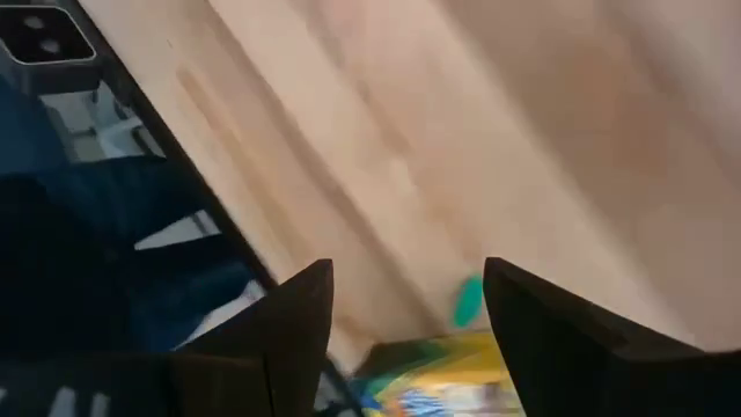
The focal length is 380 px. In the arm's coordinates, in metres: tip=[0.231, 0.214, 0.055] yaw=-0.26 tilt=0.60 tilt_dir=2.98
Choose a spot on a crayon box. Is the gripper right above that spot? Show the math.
Crayon box: at (452, 371)
Where the gripper would land: (482, 206)
Offset right in the picture ≈ 0.000 m
Offset up in the picture ≈ -0.081 m
Picture right, in the arm's axes = (cos(yaw), sin(yaw)) = (cos(-0.26), sin(-0.26)) = (0.966, -0.257)
Picture up, in the arm's axes = (-sin(yaw), cos(yaw)) = (0.257, 0.966)
Move = offset right · picture right + offset up · picture up = 0.000 · (0.966, -0.257) + (-0.081) · (0.257, 0.966) = (-0.021, -0.078) m
Target = tip + move = (0.231, 0.214) + (-0.021, -0.078) = (0.210, 0.136) m
Length of the move = √((-0.021)² + (-0.078)²) = 0.081 m
Lined up (within 0.02 m)? 0.081 ≥ 0.02, so no
